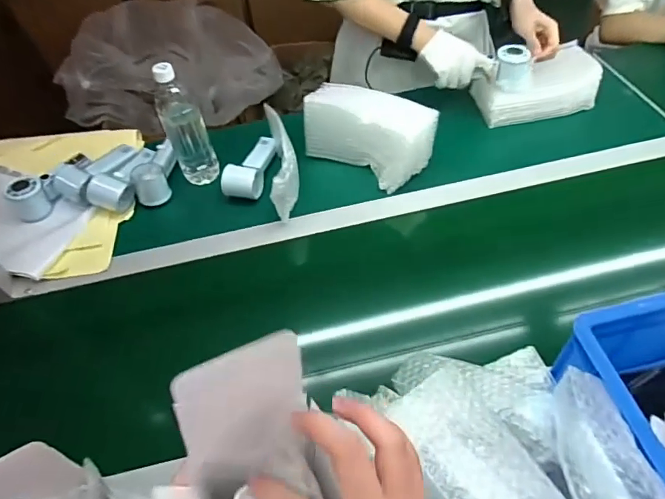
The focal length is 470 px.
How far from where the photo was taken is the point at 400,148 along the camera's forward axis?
2.475 feet

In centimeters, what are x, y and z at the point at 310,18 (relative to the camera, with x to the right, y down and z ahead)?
(-8.8, -91.6, 187.0)

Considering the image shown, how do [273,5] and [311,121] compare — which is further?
[273,5]

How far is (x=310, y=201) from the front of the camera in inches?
34.69

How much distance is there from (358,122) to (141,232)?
1.416ft

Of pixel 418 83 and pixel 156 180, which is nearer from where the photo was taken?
pixel 156 180

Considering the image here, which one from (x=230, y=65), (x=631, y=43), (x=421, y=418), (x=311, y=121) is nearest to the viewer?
(x=421, y=418)

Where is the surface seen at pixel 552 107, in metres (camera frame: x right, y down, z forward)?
(0.416, -0.269, 0.892)

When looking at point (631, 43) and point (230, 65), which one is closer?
point (631, 43)

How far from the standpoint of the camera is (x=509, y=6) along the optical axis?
884mm

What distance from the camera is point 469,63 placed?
33.30 inches

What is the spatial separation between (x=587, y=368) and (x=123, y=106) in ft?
5.636

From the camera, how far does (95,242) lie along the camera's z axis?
0.802m

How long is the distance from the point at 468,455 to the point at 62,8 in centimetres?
215.8

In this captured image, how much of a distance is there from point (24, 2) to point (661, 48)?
1.998 meters

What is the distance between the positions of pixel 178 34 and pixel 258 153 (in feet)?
3.391

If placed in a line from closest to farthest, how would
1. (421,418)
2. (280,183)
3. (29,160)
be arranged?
(421,418)
(280,183)
(29,160)

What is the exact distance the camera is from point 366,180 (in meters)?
0.853

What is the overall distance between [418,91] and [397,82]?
5.1 cm

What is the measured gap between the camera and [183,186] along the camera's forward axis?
87.5 centimetres

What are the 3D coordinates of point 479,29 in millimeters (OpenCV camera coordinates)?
(304, -454, 976)

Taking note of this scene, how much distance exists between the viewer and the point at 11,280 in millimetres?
743

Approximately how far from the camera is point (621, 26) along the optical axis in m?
1.070
